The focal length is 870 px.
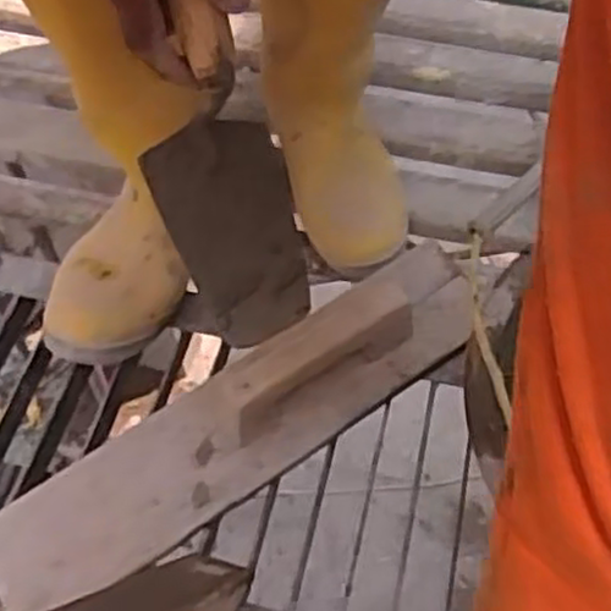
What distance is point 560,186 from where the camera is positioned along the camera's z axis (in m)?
0.280

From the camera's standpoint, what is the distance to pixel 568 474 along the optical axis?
29.0 cm

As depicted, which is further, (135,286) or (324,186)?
(324,186)

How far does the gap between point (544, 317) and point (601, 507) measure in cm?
6.3

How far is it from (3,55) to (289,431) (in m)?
0.564

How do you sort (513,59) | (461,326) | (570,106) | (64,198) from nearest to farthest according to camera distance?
(570,106) < (461,326) < (64,198) < (513,59)

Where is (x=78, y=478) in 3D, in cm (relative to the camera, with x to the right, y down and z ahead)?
(-16.3, 12.2, 66.7)

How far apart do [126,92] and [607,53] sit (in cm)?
48.0

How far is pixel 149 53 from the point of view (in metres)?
0.474

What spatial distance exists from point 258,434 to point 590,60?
470 mm

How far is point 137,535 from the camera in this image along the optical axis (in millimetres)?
652

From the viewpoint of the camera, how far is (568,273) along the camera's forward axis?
0.916 ft

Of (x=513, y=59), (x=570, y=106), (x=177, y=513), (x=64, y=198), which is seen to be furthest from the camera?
(x=513, y=59)

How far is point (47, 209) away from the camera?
33.69 inches

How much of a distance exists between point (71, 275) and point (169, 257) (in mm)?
81

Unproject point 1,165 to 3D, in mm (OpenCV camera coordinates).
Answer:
(-315, -148, 915)

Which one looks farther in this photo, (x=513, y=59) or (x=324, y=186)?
(x=513, y=59)

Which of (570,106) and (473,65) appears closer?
(570,106)

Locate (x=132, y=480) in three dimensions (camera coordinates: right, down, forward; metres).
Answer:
(-0.125, 0.125, 0.670)

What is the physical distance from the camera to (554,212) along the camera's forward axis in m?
0.283

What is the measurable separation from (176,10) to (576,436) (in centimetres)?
33.6

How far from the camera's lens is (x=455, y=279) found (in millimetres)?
748

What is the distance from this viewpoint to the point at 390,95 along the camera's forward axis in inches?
36.57
